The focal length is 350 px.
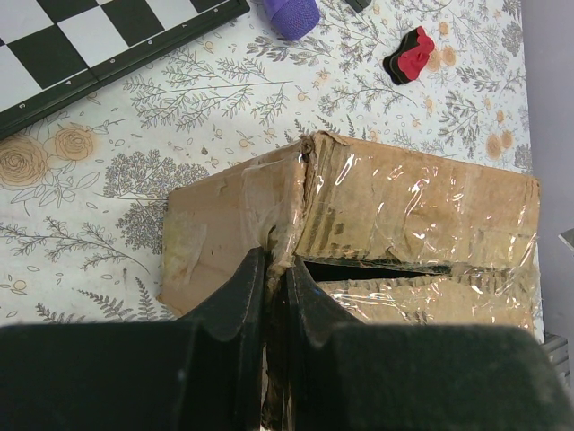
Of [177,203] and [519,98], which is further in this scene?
[519,98]

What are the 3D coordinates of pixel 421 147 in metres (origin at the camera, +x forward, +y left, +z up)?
(0.469, -0.190, 0.095)

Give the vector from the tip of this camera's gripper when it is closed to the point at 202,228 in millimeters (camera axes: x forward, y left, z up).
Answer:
(67, 46, 12)

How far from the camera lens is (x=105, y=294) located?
11.26 inches

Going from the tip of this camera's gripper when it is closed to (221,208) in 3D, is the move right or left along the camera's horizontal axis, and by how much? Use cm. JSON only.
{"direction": "left", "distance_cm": 3.0}

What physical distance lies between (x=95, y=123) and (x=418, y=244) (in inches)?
10.33

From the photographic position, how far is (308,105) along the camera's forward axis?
38.4 cm

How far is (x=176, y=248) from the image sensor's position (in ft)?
0.87

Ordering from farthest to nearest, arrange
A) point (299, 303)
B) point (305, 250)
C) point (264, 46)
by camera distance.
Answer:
point (264, 46) → point (305, 250) → point (299, 303)

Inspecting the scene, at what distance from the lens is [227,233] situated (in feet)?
0.59

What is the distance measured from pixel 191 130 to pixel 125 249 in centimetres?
12.0

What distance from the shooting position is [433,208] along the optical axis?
16.3 cm

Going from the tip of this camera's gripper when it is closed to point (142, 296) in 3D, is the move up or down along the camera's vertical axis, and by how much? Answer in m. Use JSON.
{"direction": "down", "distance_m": 0.049}

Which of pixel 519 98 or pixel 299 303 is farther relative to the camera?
pixel 519 98

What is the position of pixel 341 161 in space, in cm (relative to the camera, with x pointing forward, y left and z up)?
(13.6, -2.4, 2.2)

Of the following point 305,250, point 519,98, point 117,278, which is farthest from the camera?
point 519,98

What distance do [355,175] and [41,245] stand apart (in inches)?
9.80

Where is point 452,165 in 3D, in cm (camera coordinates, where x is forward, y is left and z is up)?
(16.6, -8.2, 2.5)

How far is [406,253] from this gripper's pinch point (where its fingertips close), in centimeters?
6.1

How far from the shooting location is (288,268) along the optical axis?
0.12 metres

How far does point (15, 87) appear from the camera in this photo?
0.24 metres

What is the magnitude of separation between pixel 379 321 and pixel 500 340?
0.422 feet

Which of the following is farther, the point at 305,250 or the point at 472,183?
the point at 472,183

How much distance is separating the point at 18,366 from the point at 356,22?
474 mm

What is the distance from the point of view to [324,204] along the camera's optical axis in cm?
13.6

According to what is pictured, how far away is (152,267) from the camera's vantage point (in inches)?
11.98

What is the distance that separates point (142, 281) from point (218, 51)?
0.22 meters
